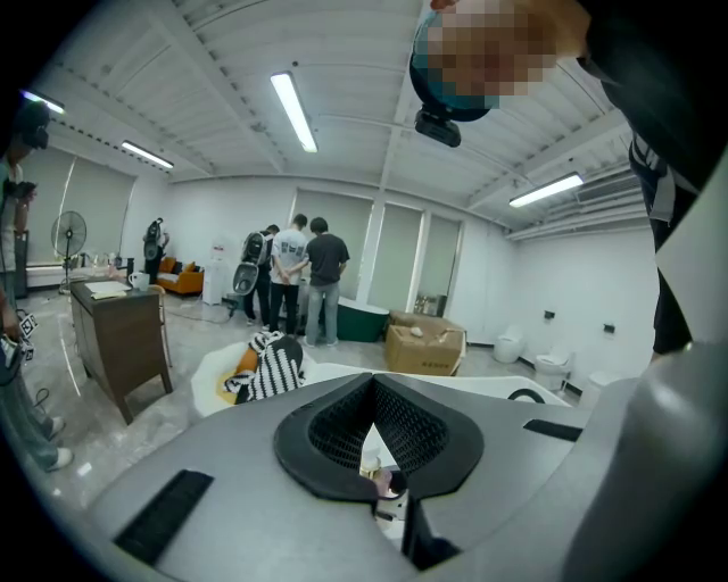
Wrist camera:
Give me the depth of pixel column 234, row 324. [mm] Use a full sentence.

Pixel column 234, row 324 is at a depth of 2111 mm.

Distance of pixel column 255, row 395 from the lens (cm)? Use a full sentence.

Pixel column 255, row 395 has a depth from the camera of 78.3 cm.

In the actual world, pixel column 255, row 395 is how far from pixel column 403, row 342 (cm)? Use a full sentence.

The distance from pixel column 255, row 395 to pixel column 403, row 342 is 135.3 cm.

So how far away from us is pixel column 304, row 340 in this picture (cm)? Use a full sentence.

Seen from the camera, pixel column 304, row 340 lies at a depth of 211.2 cm.

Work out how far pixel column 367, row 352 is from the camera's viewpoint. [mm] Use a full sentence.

Pixel column 367, row 352 sits 2205 mm from the camera.

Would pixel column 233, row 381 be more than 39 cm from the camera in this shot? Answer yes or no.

yes

